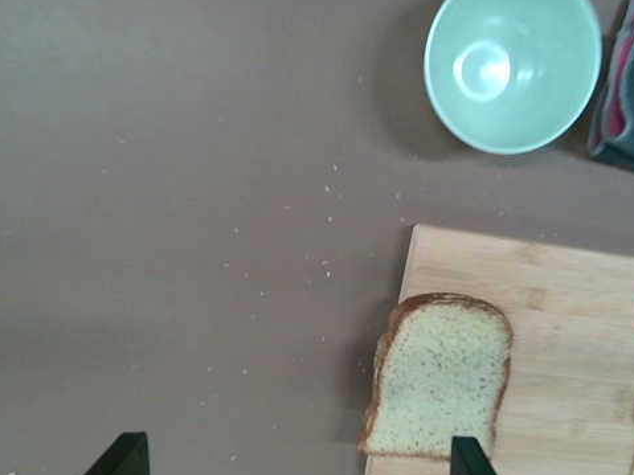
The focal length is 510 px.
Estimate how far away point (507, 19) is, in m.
0.362
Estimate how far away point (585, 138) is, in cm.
41.0
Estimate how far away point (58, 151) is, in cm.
38.2
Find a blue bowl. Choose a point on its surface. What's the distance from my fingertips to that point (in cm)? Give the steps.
Where the fingertips would meet: at (304, 448), depth ≈ 16.4 cm
Blue bowl: at (512, 60), depth ≈ 37.5 cm
Ahead = object depth − fingertip depth = 37.5 − 16.4 = 21.1 cm
Right of the fingertips ≈ 13.9 cm
Down from the fingertips ≈ -20.8 cm
Total distance = √(ahead² + right² + down²) = √(21.1² + 13.9² + (-20.8)²) = 32.7 cm
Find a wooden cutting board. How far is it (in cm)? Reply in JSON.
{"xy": [587, 355], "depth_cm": 43.9}
